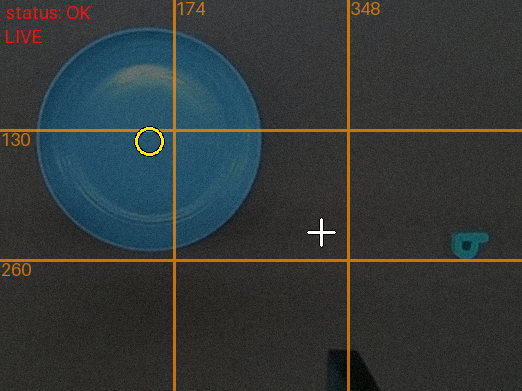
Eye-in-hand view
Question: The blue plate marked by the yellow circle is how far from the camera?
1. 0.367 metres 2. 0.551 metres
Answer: 2.

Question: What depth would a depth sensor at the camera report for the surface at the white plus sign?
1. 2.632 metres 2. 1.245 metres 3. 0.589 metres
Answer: 3.

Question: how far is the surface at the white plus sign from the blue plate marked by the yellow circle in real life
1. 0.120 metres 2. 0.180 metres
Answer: 2.

